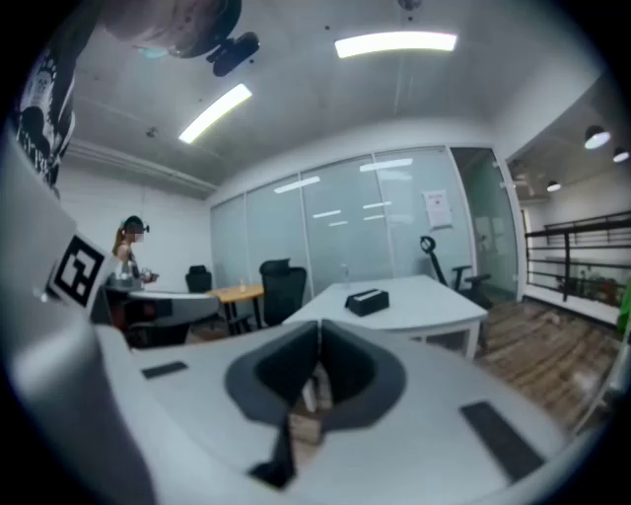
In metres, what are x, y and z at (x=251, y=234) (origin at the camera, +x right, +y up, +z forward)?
(-1.155, 0.288, 2.414)

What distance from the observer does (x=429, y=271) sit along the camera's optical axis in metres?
1.542

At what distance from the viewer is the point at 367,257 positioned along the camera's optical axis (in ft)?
5.898

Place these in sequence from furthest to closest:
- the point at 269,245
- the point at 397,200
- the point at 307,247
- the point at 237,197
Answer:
the point at 237,197
the point at 269,245
the point at 307,247
the point at 397,200

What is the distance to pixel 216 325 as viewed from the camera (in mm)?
2312

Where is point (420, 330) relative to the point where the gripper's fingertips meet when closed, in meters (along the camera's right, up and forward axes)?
(0.433, -0.284, 0.402)

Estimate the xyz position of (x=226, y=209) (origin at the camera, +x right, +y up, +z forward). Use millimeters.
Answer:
(-1889, 843, 2677)

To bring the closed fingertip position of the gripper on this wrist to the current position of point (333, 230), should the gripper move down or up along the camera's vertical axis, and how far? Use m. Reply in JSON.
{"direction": "up", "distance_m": 0.327}

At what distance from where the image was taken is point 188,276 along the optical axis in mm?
2350

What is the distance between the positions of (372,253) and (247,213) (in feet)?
7.096

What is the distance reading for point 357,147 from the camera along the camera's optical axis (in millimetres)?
1851

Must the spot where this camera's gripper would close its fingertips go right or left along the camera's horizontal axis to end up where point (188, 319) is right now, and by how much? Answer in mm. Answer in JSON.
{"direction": "left", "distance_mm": 124}

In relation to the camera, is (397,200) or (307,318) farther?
(397,200)

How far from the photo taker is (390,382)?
0.141 feet

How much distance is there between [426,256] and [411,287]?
79.3 centimetres

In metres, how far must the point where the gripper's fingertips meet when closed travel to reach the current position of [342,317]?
0.730

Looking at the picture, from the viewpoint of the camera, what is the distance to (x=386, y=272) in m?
1.715

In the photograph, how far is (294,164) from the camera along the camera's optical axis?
217.8 centimetres

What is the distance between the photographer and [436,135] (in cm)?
145.1

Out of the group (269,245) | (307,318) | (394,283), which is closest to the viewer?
(307,318)

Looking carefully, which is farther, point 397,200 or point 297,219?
point 297,219

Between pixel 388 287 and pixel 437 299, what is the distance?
0.465m

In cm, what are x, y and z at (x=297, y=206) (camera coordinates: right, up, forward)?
(-32.3, 65.6, 212.9)

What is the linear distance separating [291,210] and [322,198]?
20.12 inches

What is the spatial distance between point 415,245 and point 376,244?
48.4cm

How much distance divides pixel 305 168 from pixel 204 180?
9.753ft

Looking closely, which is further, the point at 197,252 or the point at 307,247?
the point at 197,252
